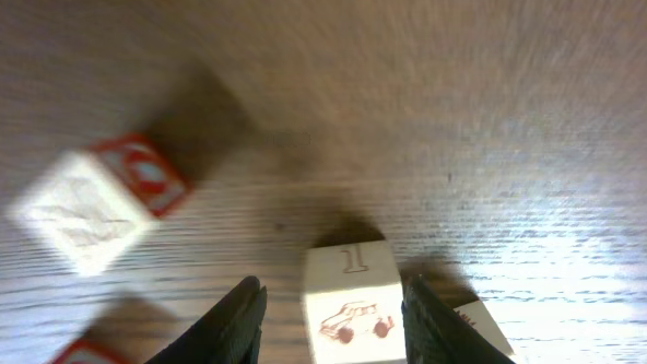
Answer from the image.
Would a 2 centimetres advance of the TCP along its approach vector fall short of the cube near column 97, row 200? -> No.
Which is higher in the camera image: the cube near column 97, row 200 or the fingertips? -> The cube near column 97, row 200.
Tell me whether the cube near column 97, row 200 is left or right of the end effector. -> Left.
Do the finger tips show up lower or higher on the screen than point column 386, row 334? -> Higher.
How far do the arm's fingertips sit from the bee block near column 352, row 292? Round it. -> About 0.01 metres.
